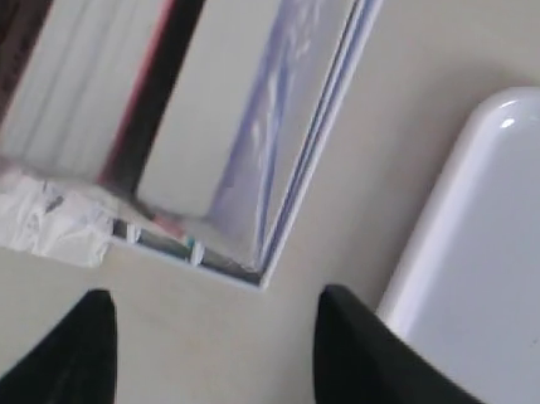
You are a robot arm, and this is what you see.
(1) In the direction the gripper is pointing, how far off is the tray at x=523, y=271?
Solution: 14 cm.
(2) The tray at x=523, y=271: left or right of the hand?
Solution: Right.
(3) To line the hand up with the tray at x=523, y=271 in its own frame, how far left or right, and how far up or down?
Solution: 14 cm right; 7 cm down.
